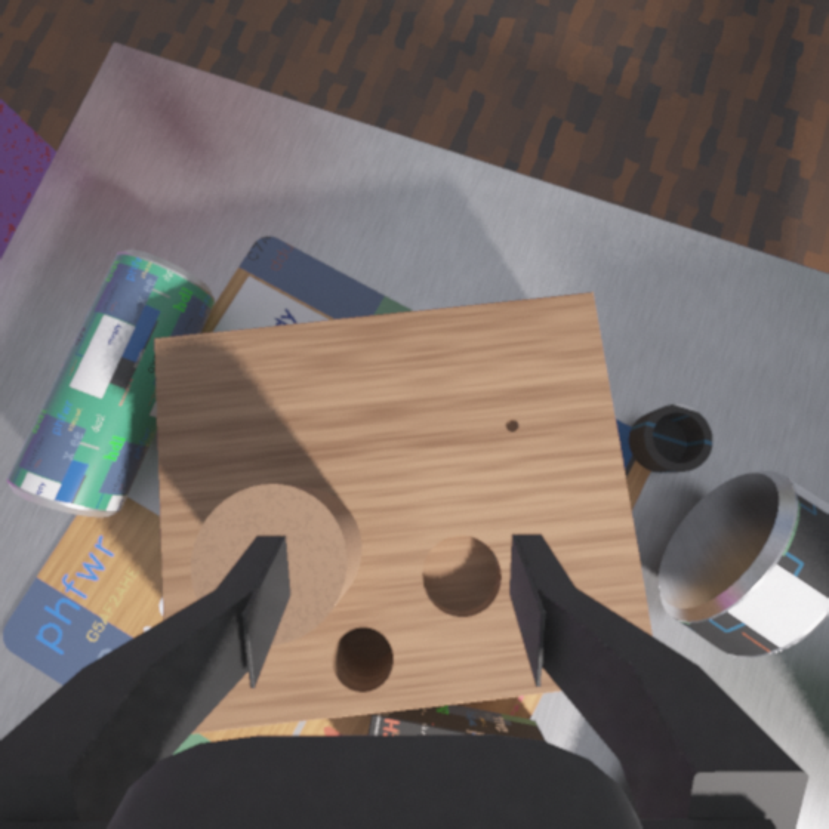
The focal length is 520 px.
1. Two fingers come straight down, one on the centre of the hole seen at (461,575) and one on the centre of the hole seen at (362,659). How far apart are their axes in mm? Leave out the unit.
53
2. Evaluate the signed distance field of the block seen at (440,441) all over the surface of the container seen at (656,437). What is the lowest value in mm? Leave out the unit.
32
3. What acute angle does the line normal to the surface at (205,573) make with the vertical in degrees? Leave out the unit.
0
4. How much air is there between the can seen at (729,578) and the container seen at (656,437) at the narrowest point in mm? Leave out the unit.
14
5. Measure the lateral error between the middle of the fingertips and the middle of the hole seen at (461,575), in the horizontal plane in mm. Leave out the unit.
28
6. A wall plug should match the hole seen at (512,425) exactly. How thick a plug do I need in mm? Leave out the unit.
6
